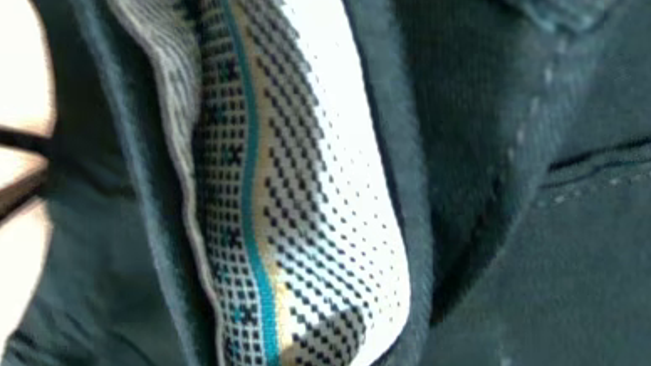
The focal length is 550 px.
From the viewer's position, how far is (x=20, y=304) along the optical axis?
0.31 m

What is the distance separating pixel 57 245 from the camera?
0.28 meters

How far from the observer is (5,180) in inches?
10.74

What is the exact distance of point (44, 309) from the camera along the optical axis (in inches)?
11.74

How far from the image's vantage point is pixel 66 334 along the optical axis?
0.968ft

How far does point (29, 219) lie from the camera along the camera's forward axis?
0.29m

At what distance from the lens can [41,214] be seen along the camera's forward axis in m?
0.28

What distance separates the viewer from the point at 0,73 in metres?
0.28
